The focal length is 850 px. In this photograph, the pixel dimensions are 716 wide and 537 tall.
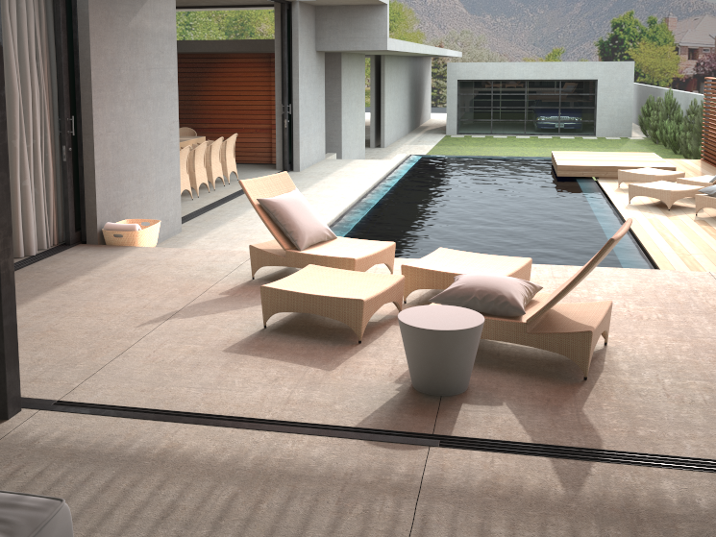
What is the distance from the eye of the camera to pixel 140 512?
11.4ft

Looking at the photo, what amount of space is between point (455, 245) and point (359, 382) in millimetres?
5211

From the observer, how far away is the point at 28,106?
25.0 ft

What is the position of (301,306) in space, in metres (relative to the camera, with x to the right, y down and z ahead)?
(-0.38, 0.25, 5.67)

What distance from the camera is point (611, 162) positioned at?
15.7 meters

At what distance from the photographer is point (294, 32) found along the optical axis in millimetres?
15735

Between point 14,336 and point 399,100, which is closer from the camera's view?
point 14,336

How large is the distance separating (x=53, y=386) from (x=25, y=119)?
3.78 m

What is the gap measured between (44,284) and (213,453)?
3571 millimetres

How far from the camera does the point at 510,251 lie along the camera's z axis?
961 cm

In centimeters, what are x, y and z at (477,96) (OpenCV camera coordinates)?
(457, -659, 3227)

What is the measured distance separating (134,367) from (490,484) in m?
2.34

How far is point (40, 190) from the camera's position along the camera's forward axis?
26.0 ft

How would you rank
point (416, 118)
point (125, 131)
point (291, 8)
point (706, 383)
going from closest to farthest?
point (706, 383) → point (125, 131) → point (291, 8) → point (416, 118)

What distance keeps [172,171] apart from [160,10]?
1933 millimetres

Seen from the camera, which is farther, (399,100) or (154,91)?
(399,100)

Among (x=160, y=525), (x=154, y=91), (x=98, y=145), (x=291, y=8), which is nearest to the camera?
(x=160, y=525)

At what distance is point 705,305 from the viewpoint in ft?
21.1

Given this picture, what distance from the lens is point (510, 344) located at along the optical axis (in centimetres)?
556

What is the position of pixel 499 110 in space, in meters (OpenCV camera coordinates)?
(5.40, -6.02, 32.25)

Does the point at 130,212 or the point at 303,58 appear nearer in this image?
the point at 130,212

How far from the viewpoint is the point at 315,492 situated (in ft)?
12.0

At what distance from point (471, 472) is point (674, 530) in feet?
2.72
